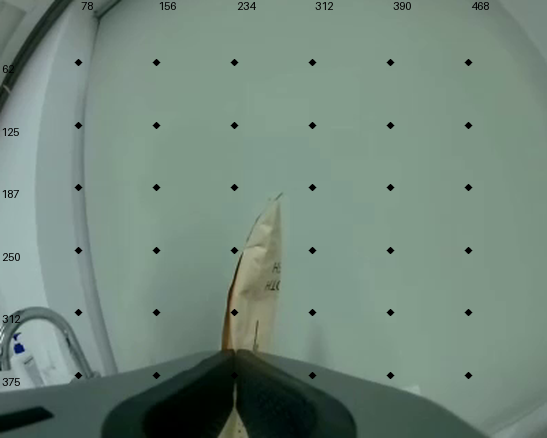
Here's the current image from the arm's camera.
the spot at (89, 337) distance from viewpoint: 39.3 centimeters.
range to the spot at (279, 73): 40.9 centimeters.
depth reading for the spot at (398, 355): 31.5 centimeters.
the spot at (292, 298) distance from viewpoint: 36.1 centimeters.
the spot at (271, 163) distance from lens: 39.3 centimeters.
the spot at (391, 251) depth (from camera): 33.9 centimeters.
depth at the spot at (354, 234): 35.3 centimeters.
